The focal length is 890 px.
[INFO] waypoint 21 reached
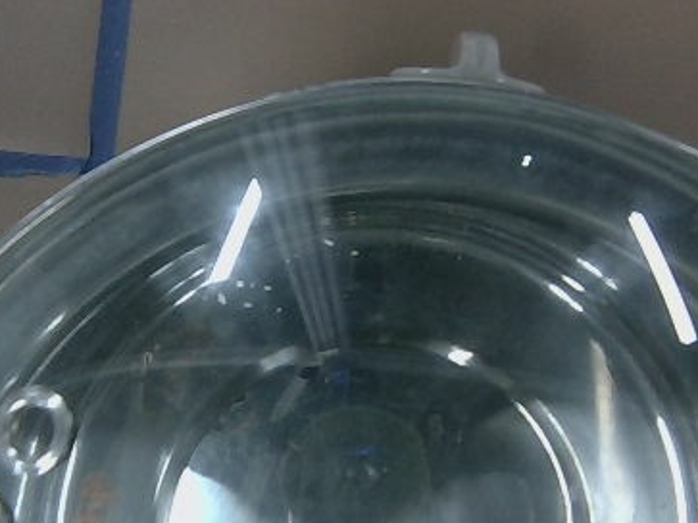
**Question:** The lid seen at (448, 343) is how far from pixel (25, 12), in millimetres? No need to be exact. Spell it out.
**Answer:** One hundred eighty-two millimetres.

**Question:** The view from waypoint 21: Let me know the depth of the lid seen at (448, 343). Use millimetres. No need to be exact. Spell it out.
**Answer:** Two hundred sixty-nine millimetres.

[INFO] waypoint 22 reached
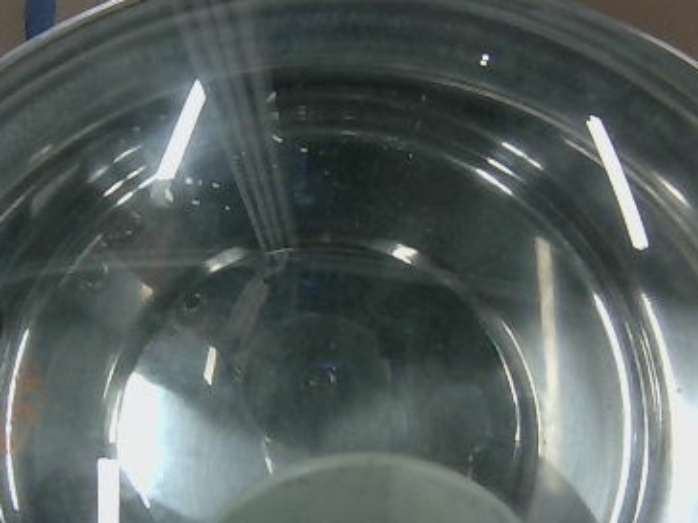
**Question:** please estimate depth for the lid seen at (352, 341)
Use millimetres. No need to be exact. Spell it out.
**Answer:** Two hundred seven millimetres.

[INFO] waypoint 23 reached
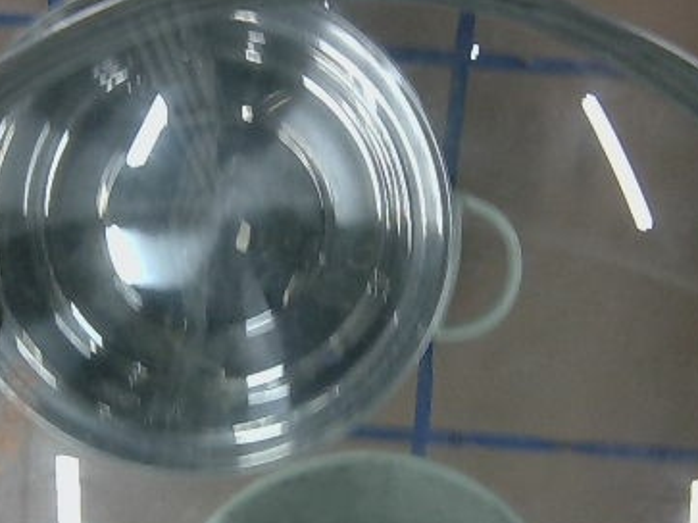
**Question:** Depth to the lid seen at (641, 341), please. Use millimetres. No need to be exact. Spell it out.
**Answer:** Five hundred sixty-seven millimetres.

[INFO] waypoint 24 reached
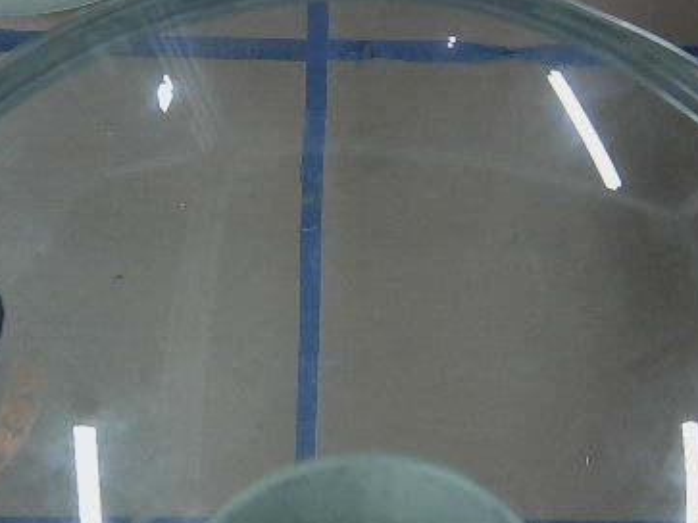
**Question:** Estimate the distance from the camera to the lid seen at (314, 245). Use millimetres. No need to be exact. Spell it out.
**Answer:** Four hundred thirty-five millimetres.

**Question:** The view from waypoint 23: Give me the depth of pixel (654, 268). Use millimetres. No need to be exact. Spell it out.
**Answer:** Five hundred sixty-one millimetres.

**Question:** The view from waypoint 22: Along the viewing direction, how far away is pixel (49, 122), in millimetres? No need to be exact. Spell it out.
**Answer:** One hundred eighty millimetres.

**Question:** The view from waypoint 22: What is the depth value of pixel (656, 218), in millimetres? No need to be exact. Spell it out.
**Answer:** One hundred ninety-two millimetres.

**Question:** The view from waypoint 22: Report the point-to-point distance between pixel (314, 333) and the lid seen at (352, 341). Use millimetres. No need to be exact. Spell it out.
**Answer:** Nine millimetres.

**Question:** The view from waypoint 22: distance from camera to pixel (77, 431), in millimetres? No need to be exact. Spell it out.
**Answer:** One hundred ninety-eight millimetres.

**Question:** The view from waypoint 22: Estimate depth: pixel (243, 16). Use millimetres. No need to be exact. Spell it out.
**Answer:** One hundred seventy-nine millimetres.

